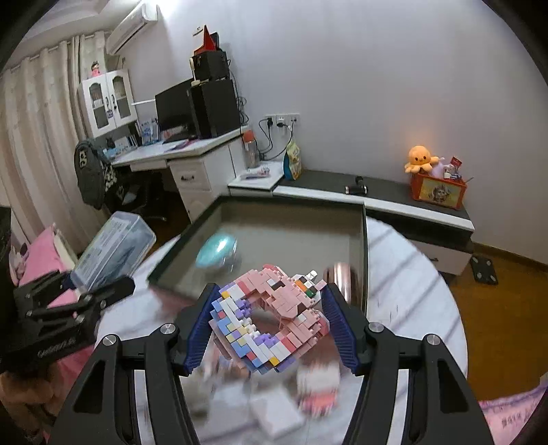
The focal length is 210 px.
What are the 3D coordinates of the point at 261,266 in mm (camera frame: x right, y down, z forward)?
(-13, 49, 323)

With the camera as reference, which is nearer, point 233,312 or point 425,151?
point 233,312

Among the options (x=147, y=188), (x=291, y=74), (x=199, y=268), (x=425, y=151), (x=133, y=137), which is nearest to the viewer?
(x=199, y=268)

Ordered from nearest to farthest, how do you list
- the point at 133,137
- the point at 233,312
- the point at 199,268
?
the point at 233,312, the point at 199,268, the point at 133,137

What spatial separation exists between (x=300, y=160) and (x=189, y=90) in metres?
0.843

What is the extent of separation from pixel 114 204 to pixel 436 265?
238.6cm

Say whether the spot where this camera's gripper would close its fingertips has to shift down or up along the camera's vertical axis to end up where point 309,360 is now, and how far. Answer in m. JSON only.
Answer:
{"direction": "down", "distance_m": 0.098}

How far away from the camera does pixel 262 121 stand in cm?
129.7

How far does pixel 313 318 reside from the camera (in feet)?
0.324

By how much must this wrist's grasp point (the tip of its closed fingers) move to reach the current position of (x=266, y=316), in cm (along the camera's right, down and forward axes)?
(-0.4, 4.4, 6.8)

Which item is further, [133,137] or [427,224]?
[133,137]

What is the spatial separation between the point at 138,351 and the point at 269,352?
57 millimetres

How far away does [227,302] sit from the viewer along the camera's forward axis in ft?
0.336

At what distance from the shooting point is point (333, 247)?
33.4cm

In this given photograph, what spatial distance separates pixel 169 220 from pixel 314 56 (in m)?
1.813

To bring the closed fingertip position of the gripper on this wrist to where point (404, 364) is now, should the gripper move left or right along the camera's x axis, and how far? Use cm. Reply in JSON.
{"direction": "right", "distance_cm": 5.2}

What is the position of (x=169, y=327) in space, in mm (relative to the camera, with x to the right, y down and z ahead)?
(-41, 37, 73)

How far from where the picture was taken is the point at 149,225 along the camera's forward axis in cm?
186.2

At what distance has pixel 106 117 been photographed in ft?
4.679

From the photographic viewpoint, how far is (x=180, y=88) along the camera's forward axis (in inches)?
47.00

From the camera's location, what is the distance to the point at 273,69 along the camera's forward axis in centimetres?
103.1

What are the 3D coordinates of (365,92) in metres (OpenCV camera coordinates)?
(0.540, -0.810, 0.908)

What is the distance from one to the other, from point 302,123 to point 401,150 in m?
0.640

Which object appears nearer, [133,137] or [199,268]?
[199,268]

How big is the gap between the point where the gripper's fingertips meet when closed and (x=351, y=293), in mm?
126

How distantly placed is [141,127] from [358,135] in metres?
2.143

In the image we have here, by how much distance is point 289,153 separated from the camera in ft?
3.900
